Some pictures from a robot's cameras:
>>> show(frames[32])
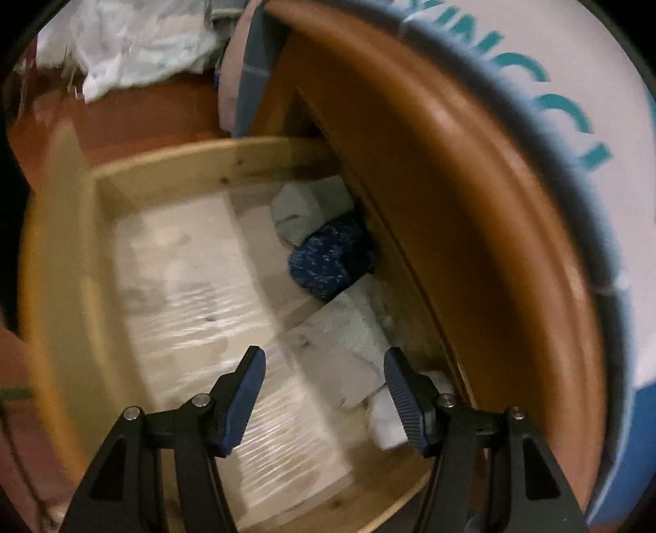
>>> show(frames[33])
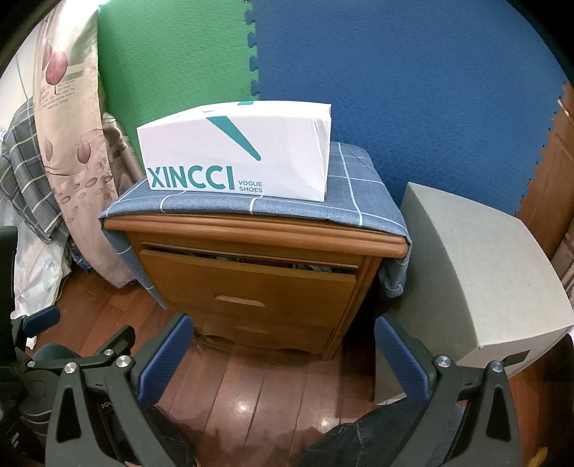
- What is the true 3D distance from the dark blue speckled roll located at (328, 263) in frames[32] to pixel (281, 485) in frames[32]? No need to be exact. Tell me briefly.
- It's about 218 mm.
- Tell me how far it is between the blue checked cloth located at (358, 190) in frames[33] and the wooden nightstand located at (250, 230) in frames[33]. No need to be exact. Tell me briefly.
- Roughly 177 mm.
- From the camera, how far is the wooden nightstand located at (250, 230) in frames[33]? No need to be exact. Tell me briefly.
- That's 260 mm.
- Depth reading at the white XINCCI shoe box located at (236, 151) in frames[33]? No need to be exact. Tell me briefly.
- It's about 252 mm away.
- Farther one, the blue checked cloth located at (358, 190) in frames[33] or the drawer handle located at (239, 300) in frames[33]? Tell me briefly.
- The drawer handle, it's more distant.
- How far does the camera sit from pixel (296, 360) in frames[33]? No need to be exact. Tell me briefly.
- Its depth is about 582 mm.
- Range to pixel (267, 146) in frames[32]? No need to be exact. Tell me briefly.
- I'd estimate 218 mm.
